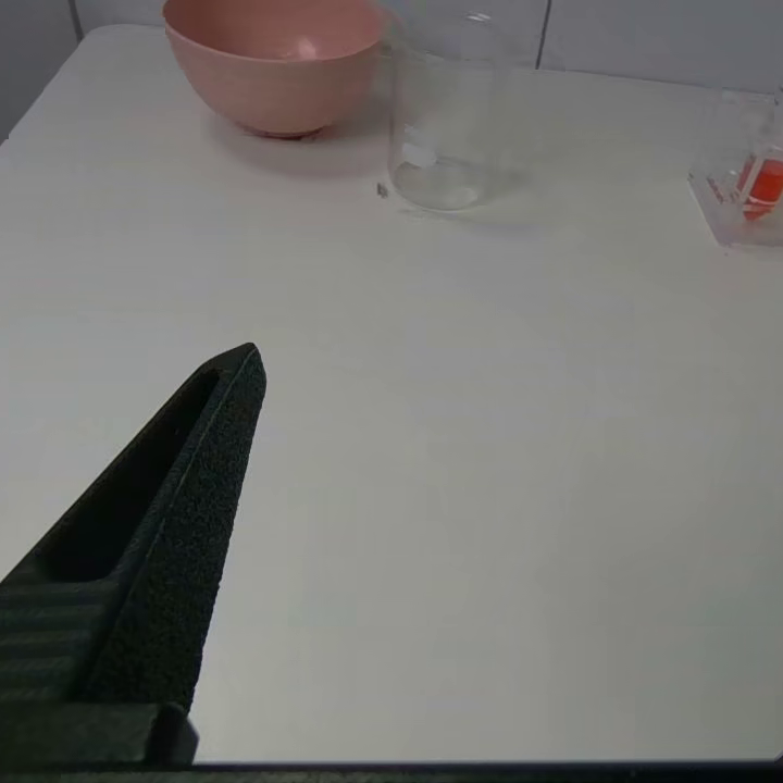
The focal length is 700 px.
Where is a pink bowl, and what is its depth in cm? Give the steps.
Location: (241, 61)
Endpoints: (182, 69), (374, 69)
Span in the image = 374 - 182 = 192 px
Physical span ~ 12.5 cm
Distance = focal length * physical span / span in the image = 700 * 12.5 / 192 = 45.6 cm
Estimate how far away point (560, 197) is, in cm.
48.8
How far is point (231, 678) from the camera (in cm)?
26.3
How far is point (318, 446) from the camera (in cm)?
33.4
